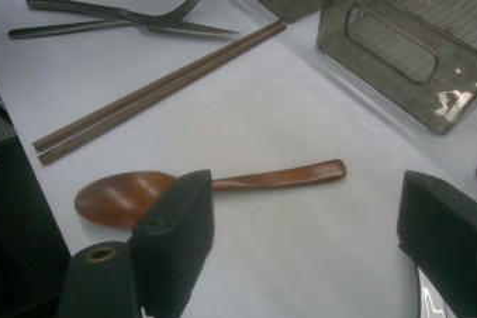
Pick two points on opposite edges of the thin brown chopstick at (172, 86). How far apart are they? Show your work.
Actual span ≈ 21.0 cm
Edge pixels: (50, 148), (264, 41)
Span in pixels = √((264 − 50)² + (148 − 41)²) = 239 px
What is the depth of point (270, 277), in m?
0.192
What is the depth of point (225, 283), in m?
0.189
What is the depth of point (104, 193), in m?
0.193
